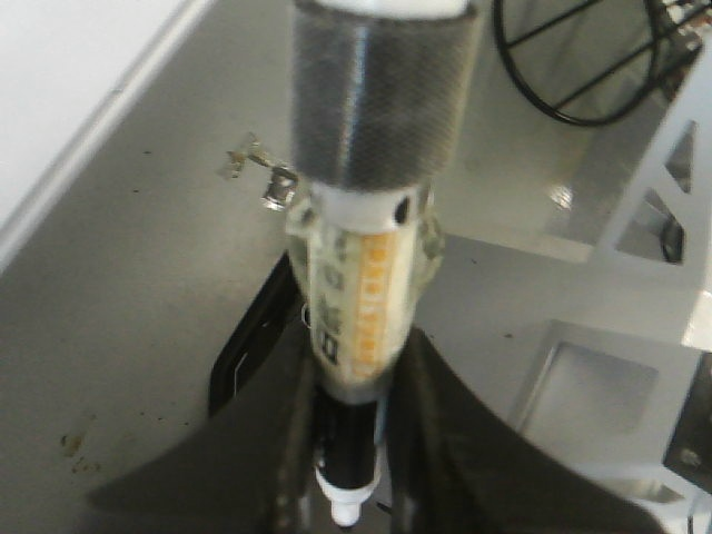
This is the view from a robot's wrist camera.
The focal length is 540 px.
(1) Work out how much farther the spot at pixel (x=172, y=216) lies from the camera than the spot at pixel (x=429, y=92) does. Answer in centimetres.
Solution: 85.4 cm
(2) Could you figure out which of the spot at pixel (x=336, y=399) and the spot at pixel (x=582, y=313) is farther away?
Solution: the spot at pixel (x=582, y=313)
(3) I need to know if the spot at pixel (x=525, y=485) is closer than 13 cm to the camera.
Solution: yes
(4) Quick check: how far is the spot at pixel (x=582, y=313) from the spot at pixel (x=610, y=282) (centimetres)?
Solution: 3.9 cm
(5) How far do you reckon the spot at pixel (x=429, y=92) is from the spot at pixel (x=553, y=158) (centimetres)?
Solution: 127.9 cm
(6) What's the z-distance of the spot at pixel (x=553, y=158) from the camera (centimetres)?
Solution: 125.0 cm
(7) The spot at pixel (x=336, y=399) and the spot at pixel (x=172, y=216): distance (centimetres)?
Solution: 87.5 cm
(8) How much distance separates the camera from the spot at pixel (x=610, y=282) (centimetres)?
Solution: 51.9 cm
